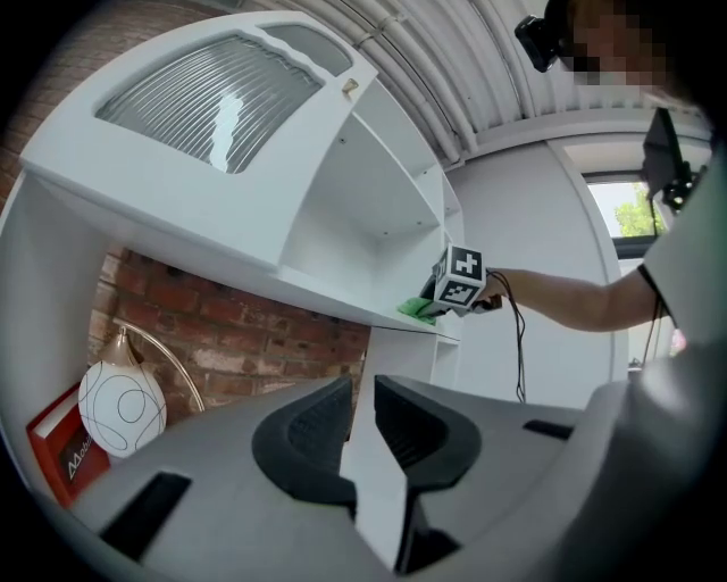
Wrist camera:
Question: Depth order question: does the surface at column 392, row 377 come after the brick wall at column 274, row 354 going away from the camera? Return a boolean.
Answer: false

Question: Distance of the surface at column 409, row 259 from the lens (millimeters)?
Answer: 527

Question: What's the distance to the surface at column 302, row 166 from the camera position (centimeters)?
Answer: 14.5

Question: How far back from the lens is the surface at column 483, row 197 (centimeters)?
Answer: 104.6

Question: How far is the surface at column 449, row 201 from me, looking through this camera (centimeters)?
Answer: 72.6

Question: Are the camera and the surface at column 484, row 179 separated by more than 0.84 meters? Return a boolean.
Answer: true

